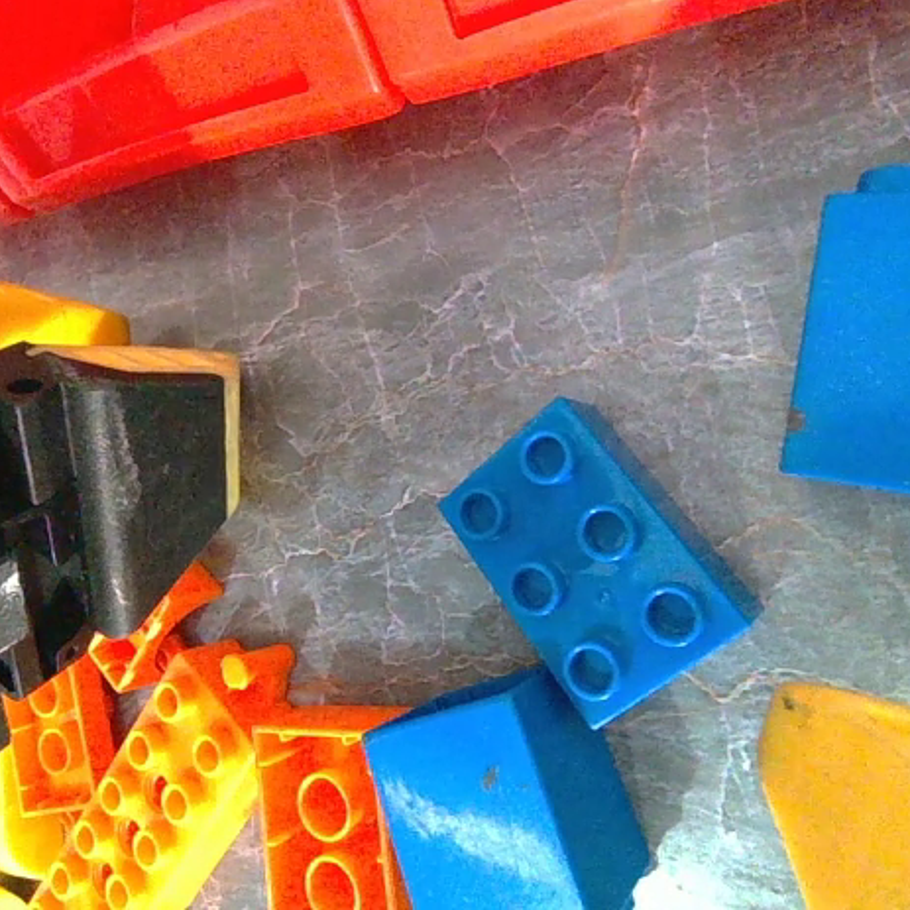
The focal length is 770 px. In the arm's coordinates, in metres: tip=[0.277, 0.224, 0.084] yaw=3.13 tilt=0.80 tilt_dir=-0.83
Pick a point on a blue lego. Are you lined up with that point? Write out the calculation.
Blue lego: at (608, 576)
Spot straight below the gripper: (530, 660)
Gap right in the picture: about 0.013 m
Gap up in the picture: about 0.014 m
Picture right, in the arm's axes = (cos(yaw), sin(yaw)) = (cos(3.13), sin(3.13)) = (-1.000, 0.012)
Picture up, in the arm's axes = (-sin(yaw), cos(yaw)) = (-0.012, -1.000)
Move = gap right * picture right + gap up * picture up = 0.013 * (-1.000, 0.012) + 0.014 * (-0.012, -1.000) = (-0.013, -0.014) m
Target = tip + move = (0.277, 0.224) + (-0.013, -0.014) = (0.264, 0.210) m
Length of the move = sqrt((-0.013)^2 + (-0.014)^2) = 0.019 m
Lined up (within 0.02 m)? 0.019 < 0.02, so yes
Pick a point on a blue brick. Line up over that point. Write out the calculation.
Blue brick: at (508, 810)
Spot straight below the gripper: (530, 660)
Gap right in the picture: about -0.001 m
Gap up in the picture: about -0.023 m
Picture right, in the arm's axes = (cos(yaw), sin(yaw)) = (cos(3.13), sin(3.13)) = (-1.000, 0.012)
Picture up, in the arm's axes = (-sin(yaw), cos(yaw)) = (-0.012, -1.000)
Move = gap right * picture right + gap up * picture up = -0.001 * (-1.000, 0.012) + (-0.023) * (-0.012, -1.000) = (0.001, 0.023) m
Target = tip + move = (0.277, 0.224) + (0.001, 0.023) = (0.278, 0.247) m
Length of the move = sqrt(0.001^2 + 0.023^2) = 0.023 m
Lined up before moving (within 0.02 m)? 0.023 >= 0.02, so no
